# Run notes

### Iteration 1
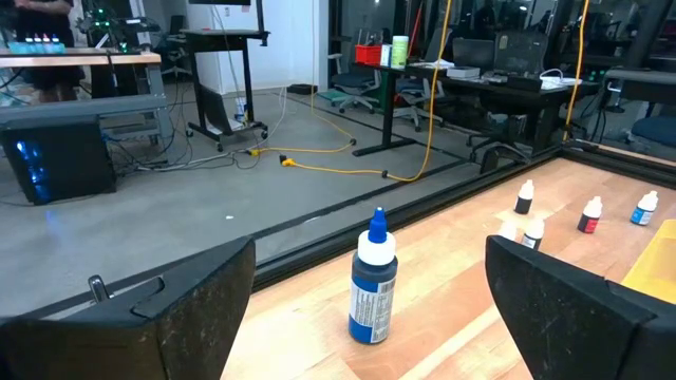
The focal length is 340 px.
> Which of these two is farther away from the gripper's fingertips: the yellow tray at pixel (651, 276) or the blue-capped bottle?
The yellow tray

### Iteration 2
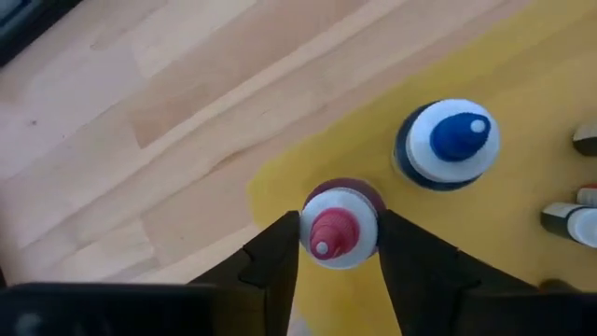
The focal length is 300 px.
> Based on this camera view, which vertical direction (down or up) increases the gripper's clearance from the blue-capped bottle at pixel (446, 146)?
Down
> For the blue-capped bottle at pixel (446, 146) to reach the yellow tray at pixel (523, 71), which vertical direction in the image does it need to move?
Up
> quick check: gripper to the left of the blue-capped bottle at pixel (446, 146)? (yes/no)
Yes
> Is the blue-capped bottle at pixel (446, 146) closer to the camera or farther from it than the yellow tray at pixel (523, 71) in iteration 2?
Closer
